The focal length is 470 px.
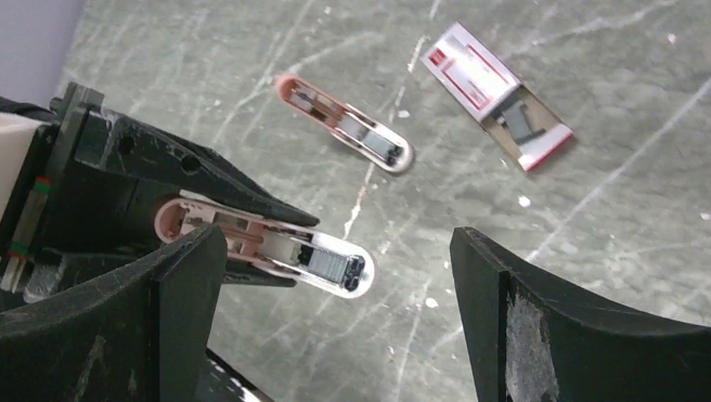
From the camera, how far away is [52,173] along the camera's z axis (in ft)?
0.544

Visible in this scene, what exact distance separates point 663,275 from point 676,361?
26.5cm

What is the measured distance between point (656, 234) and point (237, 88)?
36.5cm

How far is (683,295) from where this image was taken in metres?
0.263

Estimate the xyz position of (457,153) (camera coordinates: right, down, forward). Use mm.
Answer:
(73, -34, 337)

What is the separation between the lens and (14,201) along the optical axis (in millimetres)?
160

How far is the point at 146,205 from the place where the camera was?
21.9 cm

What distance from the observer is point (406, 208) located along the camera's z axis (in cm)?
35.1

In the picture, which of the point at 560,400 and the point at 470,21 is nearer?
the point at 560,400

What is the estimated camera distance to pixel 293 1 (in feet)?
1.412

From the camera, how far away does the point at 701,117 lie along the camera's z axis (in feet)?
0.876

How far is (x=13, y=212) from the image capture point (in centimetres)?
16.2

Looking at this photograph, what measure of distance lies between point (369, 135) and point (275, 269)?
151mm

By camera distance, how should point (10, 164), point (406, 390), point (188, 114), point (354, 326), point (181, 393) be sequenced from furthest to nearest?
1. point (188, 114)
2. point (354, 326)
3. point (406, 390)
4. point (10, 164)
5. point (181, 393)

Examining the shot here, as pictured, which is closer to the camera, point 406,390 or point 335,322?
point 406,390

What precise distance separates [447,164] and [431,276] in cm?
8.1

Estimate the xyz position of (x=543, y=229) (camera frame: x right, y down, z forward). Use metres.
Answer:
(0.121, 0.018, 0.303)

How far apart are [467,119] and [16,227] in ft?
0.891

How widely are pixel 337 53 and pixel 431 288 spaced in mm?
211

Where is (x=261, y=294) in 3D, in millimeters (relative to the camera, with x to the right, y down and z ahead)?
(-81, 80, 410)

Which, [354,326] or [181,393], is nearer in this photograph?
[181,393]

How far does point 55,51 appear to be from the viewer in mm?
626

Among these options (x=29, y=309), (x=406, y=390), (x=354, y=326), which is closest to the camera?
(x=29, y=309)
